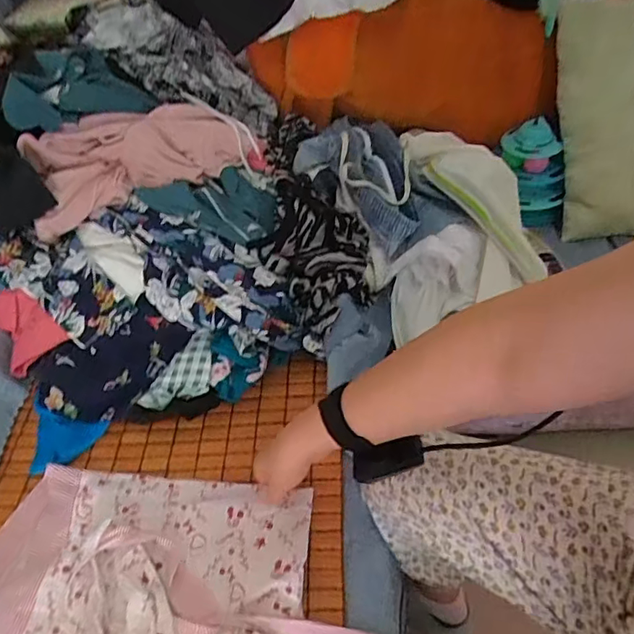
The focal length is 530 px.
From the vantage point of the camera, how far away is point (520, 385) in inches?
14.40

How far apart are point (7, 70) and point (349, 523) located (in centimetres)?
80.1

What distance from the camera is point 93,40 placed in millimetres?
875

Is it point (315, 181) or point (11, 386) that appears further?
point (315, 181)

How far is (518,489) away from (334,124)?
28.70 inches

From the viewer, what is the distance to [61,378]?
0.732 meters

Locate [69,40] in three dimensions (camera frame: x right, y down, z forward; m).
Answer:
(-0.405, -0.453, 0.877)

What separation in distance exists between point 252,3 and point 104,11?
10.55 inches

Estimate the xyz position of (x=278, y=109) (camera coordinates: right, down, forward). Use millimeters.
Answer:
(-74, -395, 1020)

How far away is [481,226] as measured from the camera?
33.41 inches

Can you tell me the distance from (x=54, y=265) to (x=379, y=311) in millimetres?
494

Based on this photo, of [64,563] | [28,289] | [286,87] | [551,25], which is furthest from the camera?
[286,87]

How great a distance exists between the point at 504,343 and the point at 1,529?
0.650 meters

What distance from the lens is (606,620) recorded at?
472 mm

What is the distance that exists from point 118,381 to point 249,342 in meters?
0.192

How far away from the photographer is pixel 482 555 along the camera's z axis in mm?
534

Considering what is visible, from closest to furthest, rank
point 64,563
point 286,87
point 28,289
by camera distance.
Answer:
point 64,563
point 28,289
point 286,87

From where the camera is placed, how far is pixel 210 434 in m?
0.747

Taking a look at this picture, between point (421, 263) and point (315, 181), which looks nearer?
point (421, 263)

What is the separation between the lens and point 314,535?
0.637 m

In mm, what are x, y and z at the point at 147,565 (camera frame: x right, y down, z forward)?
(-194, 285, 612)

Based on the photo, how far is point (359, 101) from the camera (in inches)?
48.82

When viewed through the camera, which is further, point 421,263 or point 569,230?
point 569,230
